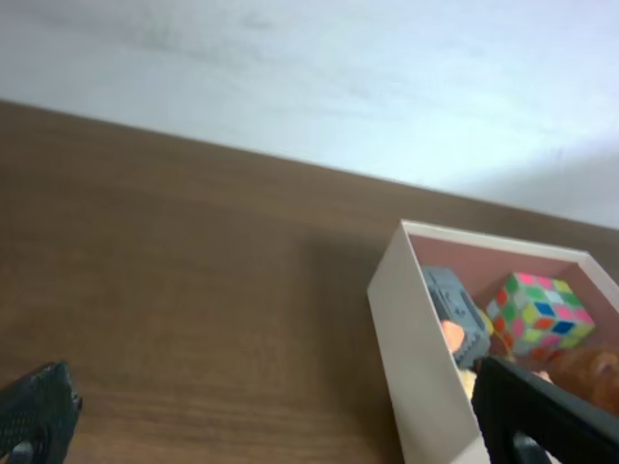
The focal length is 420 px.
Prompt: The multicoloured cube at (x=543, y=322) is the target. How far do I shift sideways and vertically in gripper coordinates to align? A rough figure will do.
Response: right 23 cm; down 16 cm

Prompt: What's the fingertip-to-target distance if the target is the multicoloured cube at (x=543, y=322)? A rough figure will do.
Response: 36 cm

